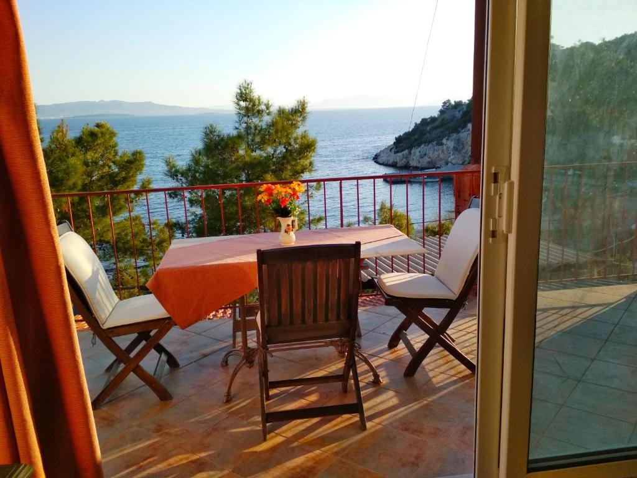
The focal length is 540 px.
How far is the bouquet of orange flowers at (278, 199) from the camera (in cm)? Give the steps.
Endpoints: (258, 190), (305, 190)
Physical size ≈ 30.1 cm
Size in pixels = 305 - 258 = 47 px
Depth = focal length · physical size / size in pixels = 540 · 30.1 / 47 = 345.8 cm
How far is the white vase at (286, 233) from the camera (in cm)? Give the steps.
Endpoints: (287, 217), (287, 246)
Physical size ≈ 18.7 cm
Size in pixels = 246 - 217 = 29 px
Depth = focal length · physical size / size in pixels = 540 · 18.7 / 29 = 348.2 cm
